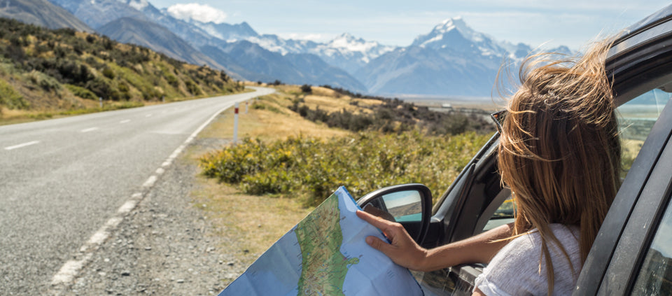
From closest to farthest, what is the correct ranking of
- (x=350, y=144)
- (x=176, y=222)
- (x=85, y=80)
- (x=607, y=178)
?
(x=607, y=178)
(x=176, y=222)
(x=350, y=144)
(x=85, y=80)

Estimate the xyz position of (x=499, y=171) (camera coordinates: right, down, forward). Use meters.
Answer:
(0.55, 0.08, 1.58)

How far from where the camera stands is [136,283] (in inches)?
150

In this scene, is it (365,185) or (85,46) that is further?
(85,46)

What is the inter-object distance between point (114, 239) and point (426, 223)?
3948 millimetres

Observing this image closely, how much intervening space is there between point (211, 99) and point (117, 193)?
43.9 meters

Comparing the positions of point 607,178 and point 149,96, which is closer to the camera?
point 607,178

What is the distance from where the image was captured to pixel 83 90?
98.5 ft

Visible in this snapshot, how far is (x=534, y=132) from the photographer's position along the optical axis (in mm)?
1196

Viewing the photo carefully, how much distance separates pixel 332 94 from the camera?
73500 millimetres

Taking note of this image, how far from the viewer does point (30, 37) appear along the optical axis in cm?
3416

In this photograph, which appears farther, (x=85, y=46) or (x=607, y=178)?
(x=85, y=46)

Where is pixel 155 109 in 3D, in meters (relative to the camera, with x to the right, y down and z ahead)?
(-11.03, -2.35, 28.69)

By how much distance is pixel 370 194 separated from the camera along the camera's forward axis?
1.76 meters

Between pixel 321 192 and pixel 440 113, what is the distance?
39.3 meters

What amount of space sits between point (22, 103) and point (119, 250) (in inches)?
845

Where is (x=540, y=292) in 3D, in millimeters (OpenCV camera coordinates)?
(481, 340, 1109)

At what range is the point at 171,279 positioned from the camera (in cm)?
396

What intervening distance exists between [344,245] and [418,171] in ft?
17.9

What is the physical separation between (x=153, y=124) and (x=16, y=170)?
1061 centimetres

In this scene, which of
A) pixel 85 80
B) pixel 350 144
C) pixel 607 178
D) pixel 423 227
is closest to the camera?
pixel 607 178

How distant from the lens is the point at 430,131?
22.3m

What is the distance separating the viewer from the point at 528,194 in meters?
1.21
